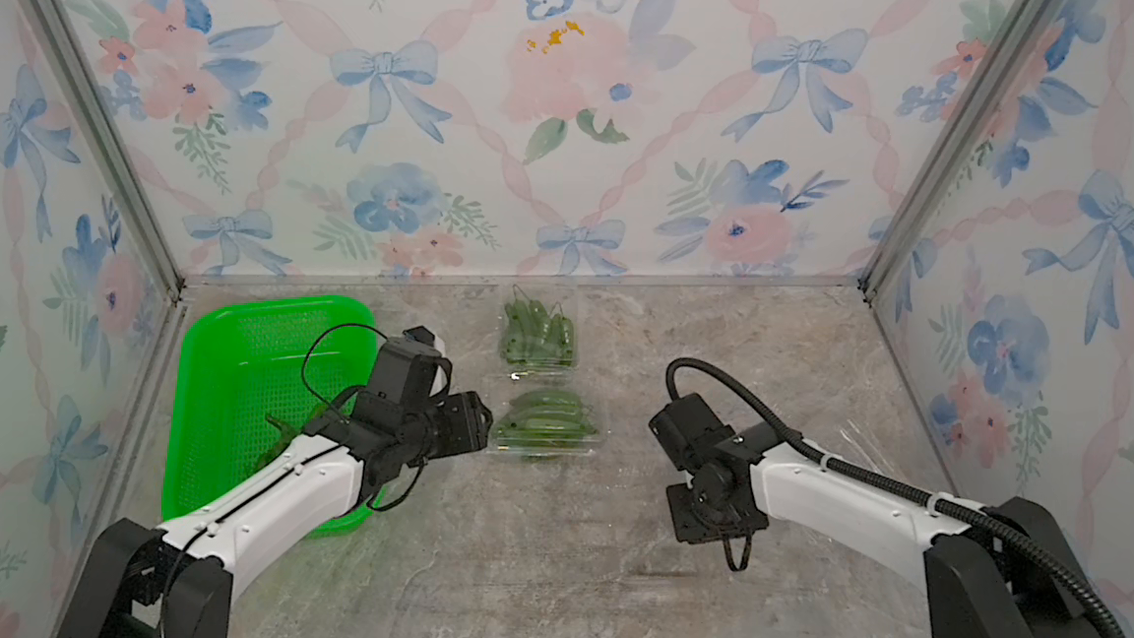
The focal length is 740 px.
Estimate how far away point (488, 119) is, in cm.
104.1
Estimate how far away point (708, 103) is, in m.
1.022
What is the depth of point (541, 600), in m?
0.897
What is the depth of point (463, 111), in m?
1.029
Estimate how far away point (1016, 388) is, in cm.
94.9
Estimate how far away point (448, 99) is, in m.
1.016
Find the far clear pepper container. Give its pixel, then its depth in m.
(538, 341), 1.112 m
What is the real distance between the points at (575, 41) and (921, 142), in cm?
53.5
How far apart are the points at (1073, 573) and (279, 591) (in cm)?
77.2
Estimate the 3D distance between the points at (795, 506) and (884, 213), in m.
0.748
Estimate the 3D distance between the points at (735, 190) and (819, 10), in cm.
28.0
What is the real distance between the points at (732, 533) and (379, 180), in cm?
70.1
